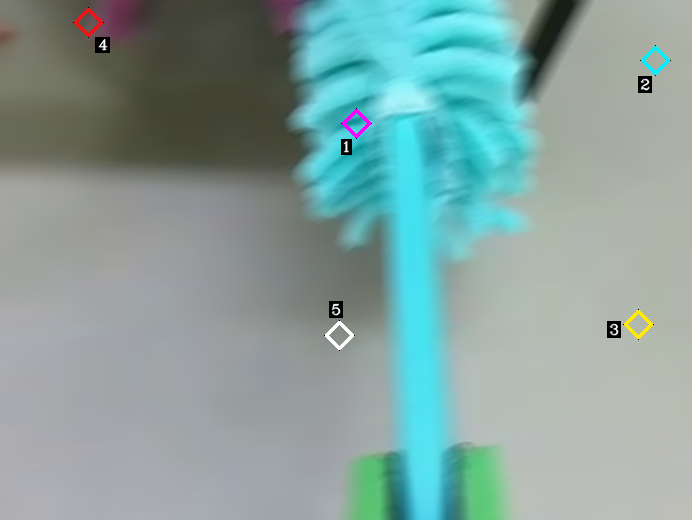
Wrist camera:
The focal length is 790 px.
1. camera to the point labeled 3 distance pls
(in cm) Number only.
34.9
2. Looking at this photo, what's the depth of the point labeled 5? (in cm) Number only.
32.9
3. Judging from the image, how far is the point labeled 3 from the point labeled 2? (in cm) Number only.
16.3
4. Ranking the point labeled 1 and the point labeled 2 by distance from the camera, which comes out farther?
point labeled 2
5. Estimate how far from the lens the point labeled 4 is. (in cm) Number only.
37.8
